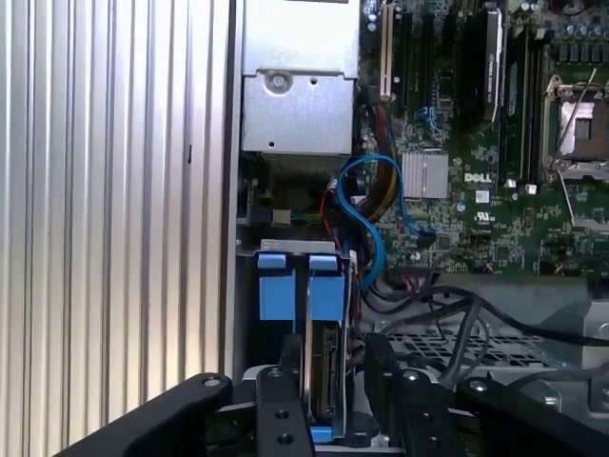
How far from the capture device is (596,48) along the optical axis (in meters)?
0.35

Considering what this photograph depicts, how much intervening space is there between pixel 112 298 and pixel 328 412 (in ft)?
0.86

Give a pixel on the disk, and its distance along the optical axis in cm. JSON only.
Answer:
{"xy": [321, 347], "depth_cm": 23.1}

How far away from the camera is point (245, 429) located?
102mm

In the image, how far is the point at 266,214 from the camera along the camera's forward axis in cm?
24.2

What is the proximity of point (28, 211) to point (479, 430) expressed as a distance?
0.44 metres

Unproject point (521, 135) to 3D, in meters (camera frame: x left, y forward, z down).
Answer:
(-0.192, 0.330, -0.086)

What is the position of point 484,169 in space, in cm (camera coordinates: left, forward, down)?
(-17.2, 35.8, -6.0)

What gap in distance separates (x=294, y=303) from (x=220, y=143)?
0.22 meters

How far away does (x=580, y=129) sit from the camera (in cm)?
35.6

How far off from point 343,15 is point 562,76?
0.27m

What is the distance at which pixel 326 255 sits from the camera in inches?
8.87

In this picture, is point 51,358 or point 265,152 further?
point 51,358

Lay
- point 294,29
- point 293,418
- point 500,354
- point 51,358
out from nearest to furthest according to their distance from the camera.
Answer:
point 293,418
point 294,29
point 500,354
point 51,358

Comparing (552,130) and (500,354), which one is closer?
(500,354)

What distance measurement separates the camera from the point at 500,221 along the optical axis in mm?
361

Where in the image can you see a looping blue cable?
(380,249)

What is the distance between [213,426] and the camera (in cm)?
10.0

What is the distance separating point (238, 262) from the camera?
0.23 m
